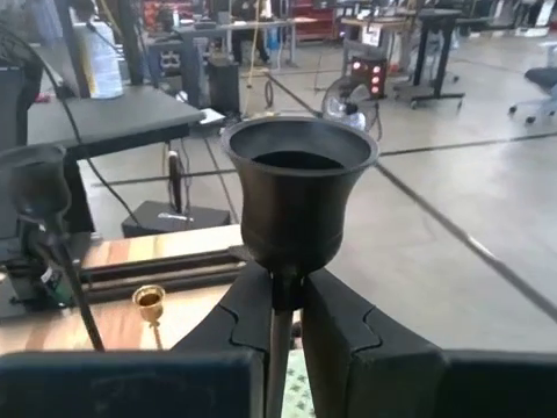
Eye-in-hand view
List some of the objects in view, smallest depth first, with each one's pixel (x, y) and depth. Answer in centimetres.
- gold goblet: [149, 300], 39.7 cm
- black box: [153, 217], 203.1 cm
- small fan: [348, 100], 330.4 cm
- black box: [223, 73], 372.7 cm
- black box: [370, 67], 402.7 cm

